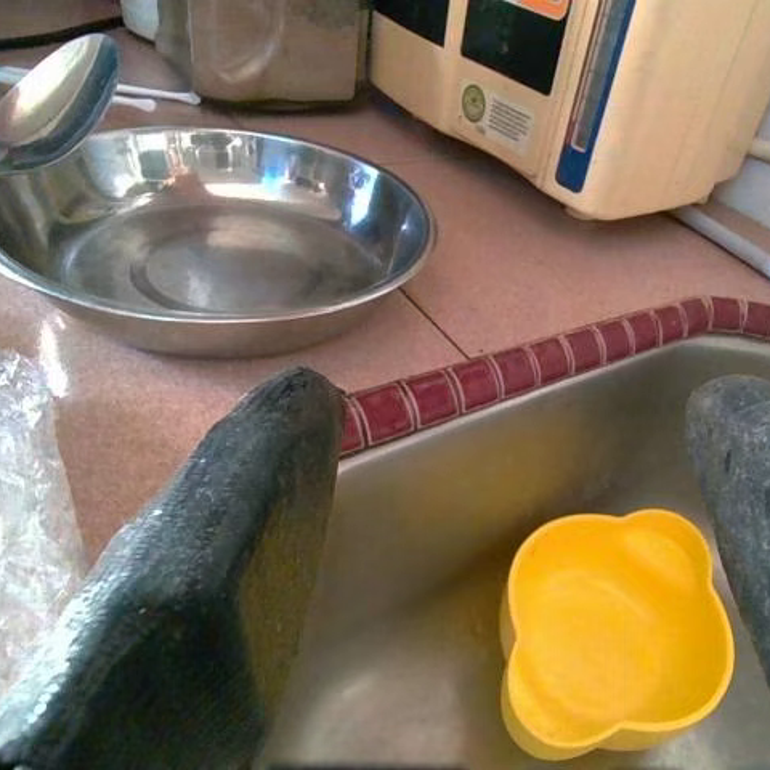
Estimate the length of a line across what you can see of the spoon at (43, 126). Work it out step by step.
Physical size ≈ 3.1 cm
Edges: (10, 91), (68, 153)
Size in pixels = √((68 − 10)² + (153 − 91)²) = 85 px
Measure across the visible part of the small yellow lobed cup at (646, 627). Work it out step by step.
Physical size ≈ 10.6 cm
Edges: (504, 645), (727, 618)
Size in pixels = √((727 − 504)² + (645 − 618)²) = 225 px
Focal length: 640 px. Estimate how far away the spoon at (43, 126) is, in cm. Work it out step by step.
Depth = focal length × physical size ÷ size in pixels = 640 × 3.1 ÷ 85 = 23.3 cm
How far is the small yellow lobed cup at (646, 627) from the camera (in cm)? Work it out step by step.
Depth = focal length × physical size ÷ size in pixels = 640 × 10.6 ÷ 225 = 30.2 cm
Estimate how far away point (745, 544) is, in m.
0.079
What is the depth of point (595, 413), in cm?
29.8
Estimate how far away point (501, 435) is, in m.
0.261
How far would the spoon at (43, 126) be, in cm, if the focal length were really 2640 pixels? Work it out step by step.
Depth = focal length × physical size ÷ size in pixels = 2640 × 3.1 ÷ 85 = 96.3 cm
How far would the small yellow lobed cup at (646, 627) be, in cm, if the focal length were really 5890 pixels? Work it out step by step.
Depth = focal length × physical size ÷ size in pixels = 5890 × 10.6 ÷ 225 = 277.5 cm
